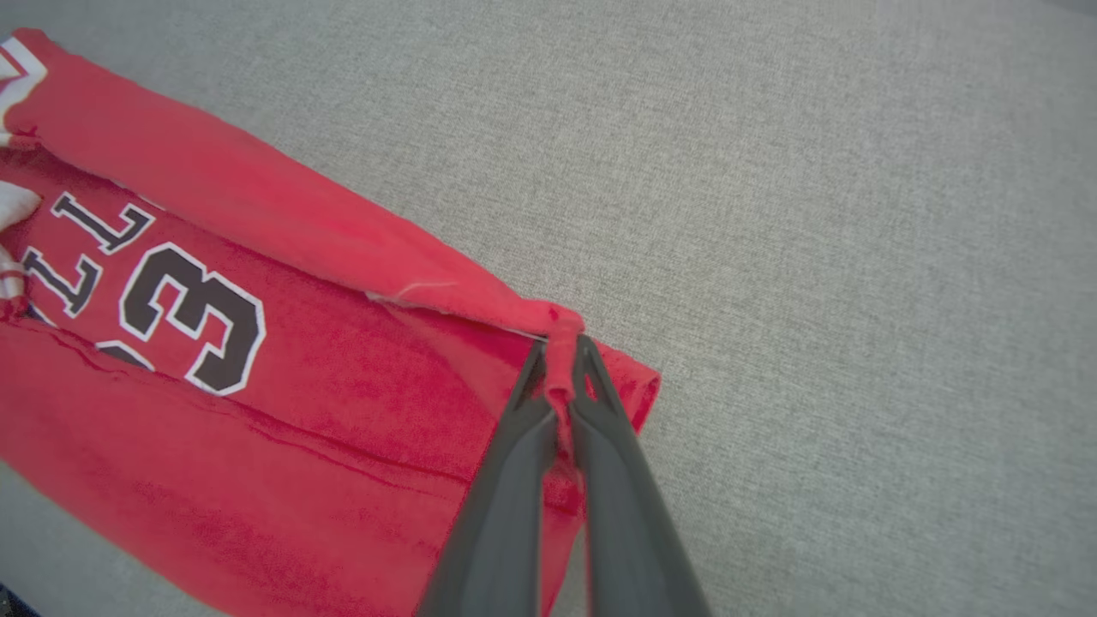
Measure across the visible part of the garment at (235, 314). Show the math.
Physical size: about 16.7 cm
Edge pixels: (113, 540), (313, 172)
Size in the image = sqrt((313 - 113)^2 + (540 - 172)^2) = 419 px
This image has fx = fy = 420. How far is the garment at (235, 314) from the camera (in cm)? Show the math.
Depth = focal length * physical size / size in the image = 420 * 16.7 / 419 = 16.7 cm
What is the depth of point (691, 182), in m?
0.180
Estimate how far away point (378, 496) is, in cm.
15.1
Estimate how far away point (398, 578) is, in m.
0.142
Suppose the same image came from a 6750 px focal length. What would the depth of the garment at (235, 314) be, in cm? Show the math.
Depth = focal length * physical size / size in the image = 6750 * 16.7 / 419 = 269.0 cm
